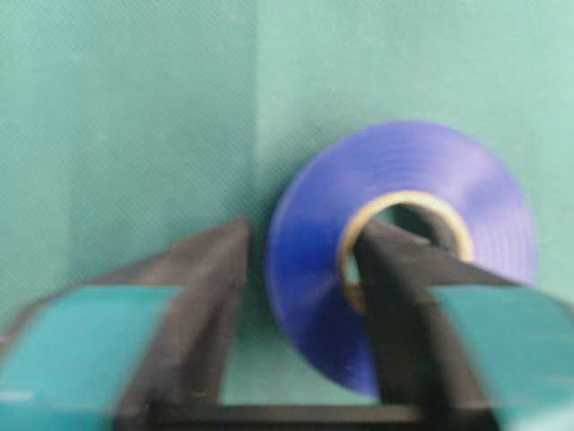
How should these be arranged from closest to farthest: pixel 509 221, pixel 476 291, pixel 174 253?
pixel 476 291 → pixel 174 253 → pixel 509 221

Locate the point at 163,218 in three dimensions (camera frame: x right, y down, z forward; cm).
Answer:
(-3.2, 0.2, 16.1)

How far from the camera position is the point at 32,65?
0.509 feet

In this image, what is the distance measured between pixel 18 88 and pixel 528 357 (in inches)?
5.52

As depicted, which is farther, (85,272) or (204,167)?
(204,167)

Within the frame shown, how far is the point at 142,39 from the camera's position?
0.16 meters

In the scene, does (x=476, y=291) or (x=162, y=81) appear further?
(x=162, y=81)

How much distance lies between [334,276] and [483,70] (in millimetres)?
80

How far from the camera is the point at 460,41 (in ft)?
0.56

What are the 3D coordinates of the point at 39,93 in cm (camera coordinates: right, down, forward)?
(-6.5, -3.2, 15.6)

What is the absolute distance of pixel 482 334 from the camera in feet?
0.30

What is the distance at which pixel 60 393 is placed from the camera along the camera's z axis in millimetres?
89

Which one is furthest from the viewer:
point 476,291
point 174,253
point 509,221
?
point 509,221

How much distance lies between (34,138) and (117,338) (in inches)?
3.36

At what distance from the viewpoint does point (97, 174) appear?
158 mm

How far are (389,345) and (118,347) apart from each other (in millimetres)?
54

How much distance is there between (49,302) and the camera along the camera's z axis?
0.10m

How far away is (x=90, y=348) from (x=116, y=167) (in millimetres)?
76

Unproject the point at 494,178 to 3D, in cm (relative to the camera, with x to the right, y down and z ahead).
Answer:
(5.9, -0.9, 15.5)

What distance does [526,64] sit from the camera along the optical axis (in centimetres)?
17.4

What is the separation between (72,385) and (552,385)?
0.07 meters

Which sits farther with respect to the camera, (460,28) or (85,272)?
(460,28)

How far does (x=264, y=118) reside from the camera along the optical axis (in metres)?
0.16
